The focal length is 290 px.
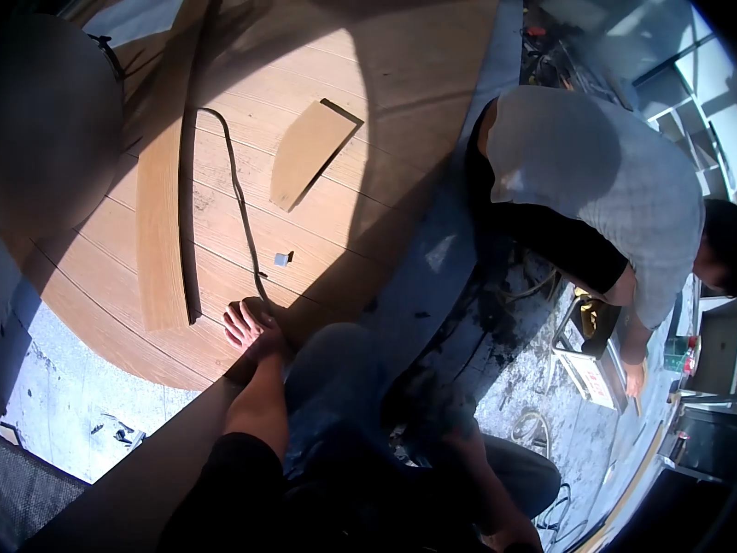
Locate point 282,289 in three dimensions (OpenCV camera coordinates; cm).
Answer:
(-20.8, 3.1, 66.8)

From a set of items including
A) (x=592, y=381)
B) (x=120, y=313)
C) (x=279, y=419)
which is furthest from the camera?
(x=592, y=381)

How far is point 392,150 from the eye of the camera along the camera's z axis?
761 mm

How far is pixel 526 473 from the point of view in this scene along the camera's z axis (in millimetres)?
399

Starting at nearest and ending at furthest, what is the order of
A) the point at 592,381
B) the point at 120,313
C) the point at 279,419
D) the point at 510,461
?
1. the point at 279,419
2. the point at 510,461
3. the point at 120,313
4. the point at 592,381

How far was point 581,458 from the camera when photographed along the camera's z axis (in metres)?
1.027

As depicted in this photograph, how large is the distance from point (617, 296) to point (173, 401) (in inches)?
45.58

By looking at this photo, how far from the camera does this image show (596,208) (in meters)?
0.399

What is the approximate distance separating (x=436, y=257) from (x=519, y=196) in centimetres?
31.1

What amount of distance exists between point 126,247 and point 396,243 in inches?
29.95

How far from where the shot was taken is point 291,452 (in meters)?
0.438

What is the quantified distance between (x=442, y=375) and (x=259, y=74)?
1133mm

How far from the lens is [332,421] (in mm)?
459

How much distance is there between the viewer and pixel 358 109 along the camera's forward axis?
0.756 m

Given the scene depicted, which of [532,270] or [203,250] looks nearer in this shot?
[203,250]

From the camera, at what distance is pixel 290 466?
42.8cm

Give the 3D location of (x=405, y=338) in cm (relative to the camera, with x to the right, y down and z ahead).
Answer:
(9.7, 16.0, 72.3)

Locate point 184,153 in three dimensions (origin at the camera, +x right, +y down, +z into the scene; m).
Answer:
(-0.525, -0.359, 0.640)

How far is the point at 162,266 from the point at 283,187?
1.232ft

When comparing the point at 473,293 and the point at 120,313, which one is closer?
the point at 120,313

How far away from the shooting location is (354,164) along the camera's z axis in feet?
2.421

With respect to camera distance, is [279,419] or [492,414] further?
[492,414]

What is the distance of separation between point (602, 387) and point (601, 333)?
22.9cm
